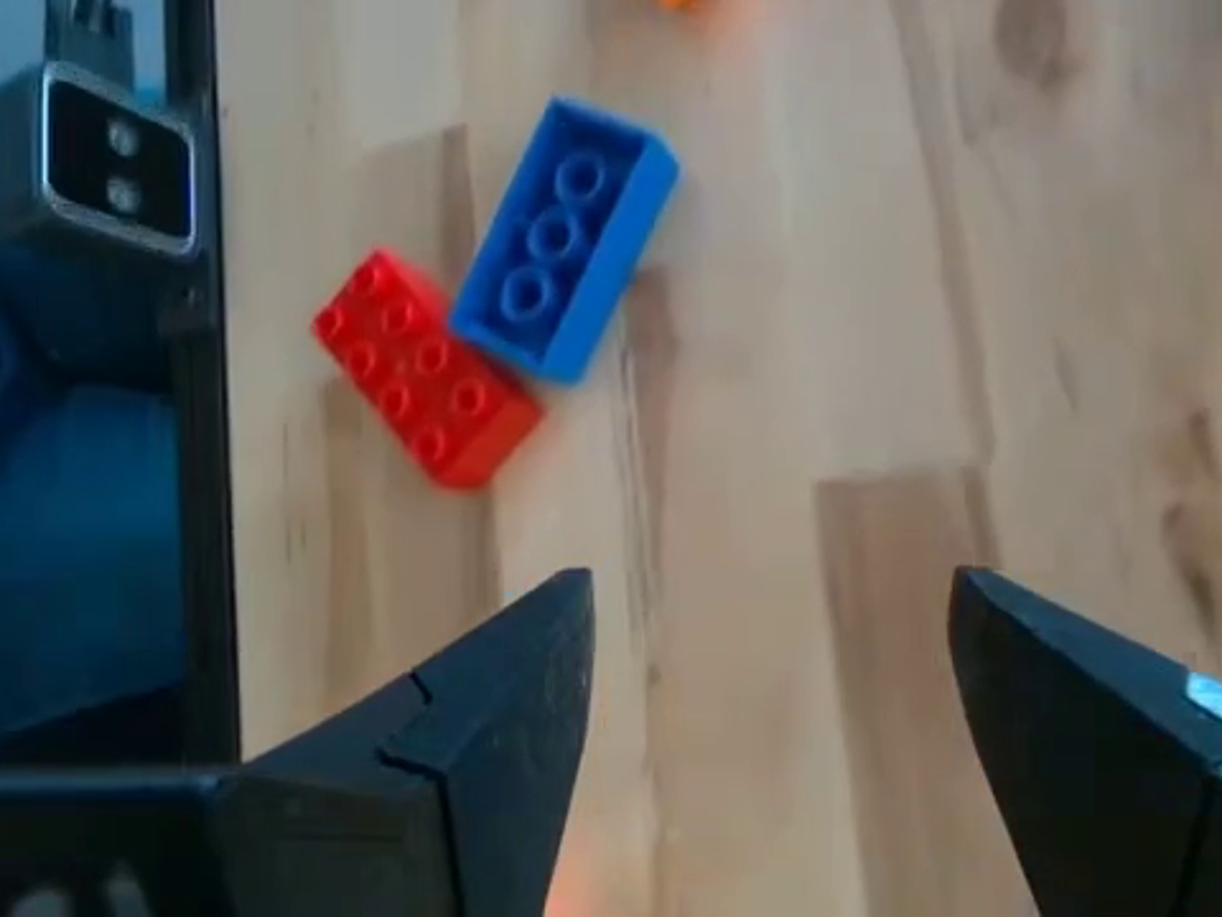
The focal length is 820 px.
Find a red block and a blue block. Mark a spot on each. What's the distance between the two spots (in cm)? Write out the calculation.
Red block: pixel (426, 365), depth ~ 21.2 cm
Blue block: pixel (566, 230), depth ~ 20.7 cm
Offset across the image ~ 5.0 cm
Depth offset = 21.2 - 20.7 = 0.5 cm
Distance = sqrt(offset across the image**2 + depth offset**2) = sqrt(5.0**2 + 0.5**2) = 5.0 cm
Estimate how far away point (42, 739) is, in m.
0.51
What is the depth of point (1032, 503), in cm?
18.5
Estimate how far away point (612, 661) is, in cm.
21.3
